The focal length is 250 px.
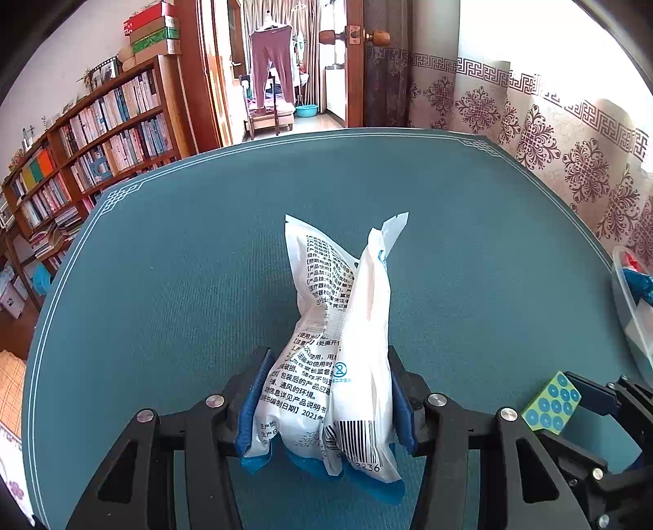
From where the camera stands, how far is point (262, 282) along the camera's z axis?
17.2cm

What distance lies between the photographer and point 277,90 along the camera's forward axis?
201.3 centimetres

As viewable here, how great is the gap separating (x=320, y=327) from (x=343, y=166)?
23.7cm

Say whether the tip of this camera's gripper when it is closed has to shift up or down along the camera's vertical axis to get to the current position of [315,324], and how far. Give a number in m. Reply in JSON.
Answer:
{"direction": "up", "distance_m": 0.020}

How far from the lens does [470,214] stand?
0.727ft

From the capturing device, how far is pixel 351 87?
1.565 ft

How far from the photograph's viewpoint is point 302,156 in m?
0.292

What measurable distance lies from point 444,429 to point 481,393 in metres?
0.083

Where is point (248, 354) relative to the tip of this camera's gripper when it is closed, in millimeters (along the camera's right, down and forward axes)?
(-47, 5, 10)

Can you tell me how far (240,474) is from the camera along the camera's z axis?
97mm

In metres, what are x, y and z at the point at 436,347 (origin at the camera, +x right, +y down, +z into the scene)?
(0.065, 0.037, 0.140)

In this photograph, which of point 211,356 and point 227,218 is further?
point 227,218

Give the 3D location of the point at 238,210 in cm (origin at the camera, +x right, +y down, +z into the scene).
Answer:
(-8.7, -7.4, 22.5)

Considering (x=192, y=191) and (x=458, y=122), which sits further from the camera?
(x=458, y=122)

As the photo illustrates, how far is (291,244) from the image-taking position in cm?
12.1

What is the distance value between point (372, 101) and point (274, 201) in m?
0.810

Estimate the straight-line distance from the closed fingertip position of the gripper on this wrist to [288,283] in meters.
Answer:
0.061

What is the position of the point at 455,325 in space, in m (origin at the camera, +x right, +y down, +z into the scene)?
(0.083, 0.026, 0.148)

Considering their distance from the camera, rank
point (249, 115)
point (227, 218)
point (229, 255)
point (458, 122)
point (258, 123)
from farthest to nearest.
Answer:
1. point (258, 123)
2. point (249, 115)
3. point (458, 122)
4. point (227, 218)
5. point (229, 255)

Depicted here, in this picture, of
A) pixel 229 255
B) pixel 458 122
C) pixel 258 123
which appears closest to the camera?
pixel 229 255

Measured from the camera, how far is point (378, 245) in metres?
0.116

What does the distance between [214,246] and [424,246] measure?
0.572 feet

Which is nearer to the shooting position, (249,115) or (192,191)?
(192,191)

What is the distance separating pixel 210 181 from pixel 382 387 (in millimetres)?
299

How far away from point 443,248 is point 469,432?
0.159m

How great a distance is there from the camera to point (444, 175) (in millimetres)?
268

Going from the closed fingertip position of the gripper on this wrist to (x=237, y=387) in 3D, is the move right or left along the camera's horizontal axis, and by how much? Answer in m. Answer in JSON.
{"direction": "left", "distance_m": 0.034}
